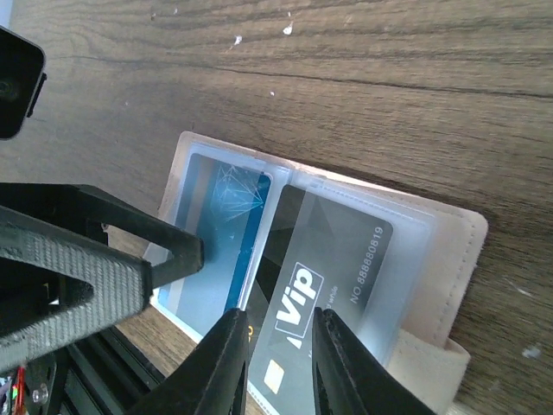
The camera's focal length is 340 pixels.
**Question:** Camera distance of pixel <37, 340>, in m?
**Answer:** roughly 0.099 m

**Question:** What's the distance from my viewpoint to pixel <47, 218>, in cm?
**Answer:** roughly 15.7 cm

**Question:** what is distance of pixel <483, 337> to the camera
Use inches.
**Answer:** roughly 4.1 in

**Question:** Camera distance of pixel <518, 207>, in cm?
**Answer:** roughly 10.1 cm

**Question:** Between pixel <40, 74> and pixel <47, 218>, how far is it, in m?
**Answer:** roughly 0.065 m

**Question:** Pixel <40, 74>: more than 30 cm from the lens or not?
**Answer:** nope

